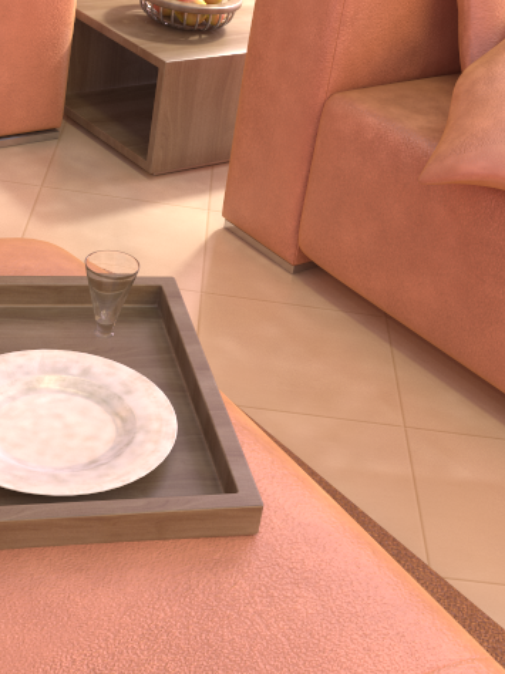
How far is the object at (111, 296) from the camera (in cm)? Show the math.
Edge pixels: (95, 250), (111, 336)
Real span ≈ 9.7 cm
Apparent span = sqrt((111 - 95)^2 + (336 - 250)^2) = 87 px
Focal length ≈ 1260 px
Distance = focal length * real span / apparent span = 1260 * 9.7 / 87 = 140.5 cm
